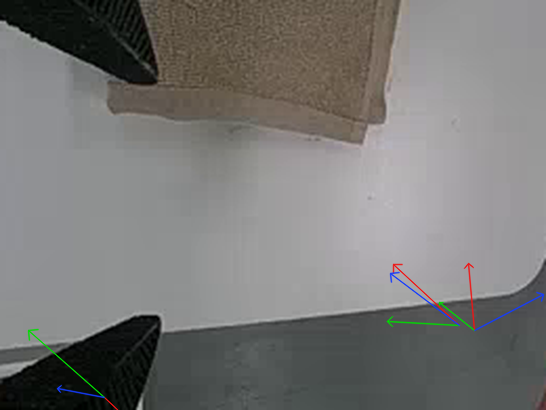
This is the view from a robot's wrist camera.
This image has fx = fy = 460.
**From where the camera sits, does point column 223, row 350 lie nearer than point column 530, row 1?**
Nope

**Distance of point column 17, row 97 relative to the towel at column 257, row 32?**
12.5 centimetres

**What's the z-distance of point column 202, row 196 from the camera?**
28.8 centimetres

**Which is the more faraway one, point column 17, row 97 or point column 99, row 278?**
Point column 99, row 278

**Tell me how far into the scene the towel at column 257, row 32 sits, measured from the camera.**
26.1 centimetres

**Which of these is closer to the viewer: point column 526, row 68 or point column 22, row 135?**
Point column 22, row 135

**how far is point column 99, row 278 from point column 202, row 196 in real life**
7.6 centimetres

